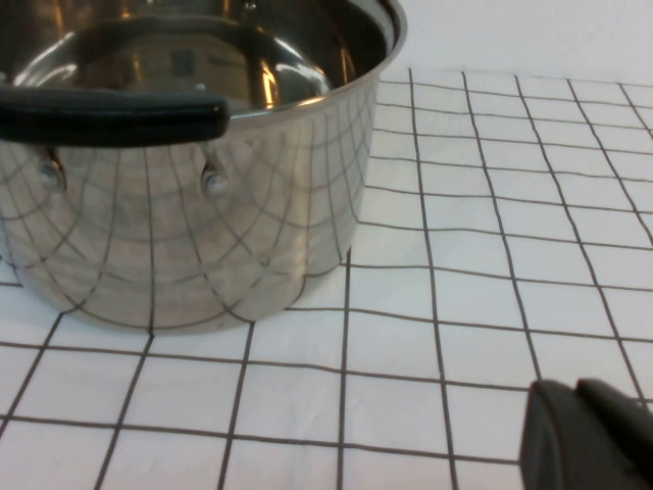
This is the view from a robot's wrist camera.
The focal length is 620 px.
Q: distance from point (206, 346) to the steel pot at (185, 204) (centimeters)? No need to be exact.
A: ~9 centimeters
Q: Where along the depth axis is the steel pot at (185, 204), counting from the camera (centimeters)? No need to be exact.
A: ~24 centimeters
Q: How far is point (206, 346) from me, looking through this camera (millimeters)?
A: ~302 millimeters
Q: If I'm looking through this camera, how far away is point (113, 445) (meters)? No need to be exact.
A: ~0.26 meters
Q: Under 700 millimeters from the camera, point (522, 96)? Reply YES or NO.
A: YES
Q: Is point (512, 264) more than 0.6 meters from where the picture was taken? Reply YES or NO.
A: NO
